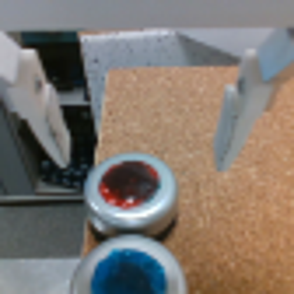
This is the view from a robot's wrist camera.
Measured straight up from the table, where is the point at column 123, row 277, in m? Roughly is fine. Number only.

0.04

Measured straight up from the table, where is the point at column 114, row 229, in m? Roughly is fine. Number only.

0.03

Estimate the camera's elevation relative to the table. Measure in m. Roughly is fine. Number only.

0.24

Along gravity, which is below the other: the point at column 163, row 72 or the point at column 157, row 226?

point at column 163, row 72

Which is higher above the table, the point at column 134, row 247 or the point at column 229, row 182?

point at column 134, row 247

